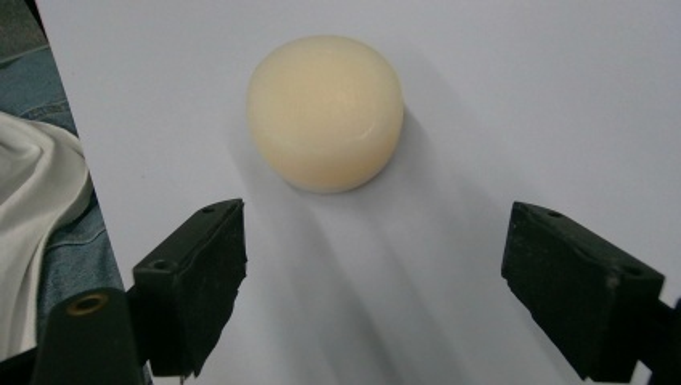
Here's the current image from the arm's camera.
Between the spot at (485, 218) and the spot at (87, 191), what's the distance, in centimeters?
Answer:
Looks like 27.9 cm.
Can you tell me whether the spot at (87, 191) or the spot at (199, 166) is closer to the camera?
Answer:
Pretty sure it's the spot at (199, 166).
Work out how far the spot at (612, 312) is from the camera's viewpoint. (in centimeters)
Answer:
About 6.2 cm.
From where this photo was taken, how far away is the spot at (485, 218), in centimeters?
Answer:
Roughly 15.0 cm.
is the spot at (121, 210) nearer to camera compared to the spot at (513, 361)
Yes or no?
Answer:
no
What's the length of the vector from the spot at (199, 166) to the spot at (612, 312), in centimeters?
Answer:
roughly 15.9 cm
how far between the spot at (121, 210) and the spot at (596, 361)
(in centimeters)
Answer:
I get 17.6 cm.
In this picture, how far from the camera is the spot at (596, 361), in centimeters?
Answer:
It's 6.6 cm away.
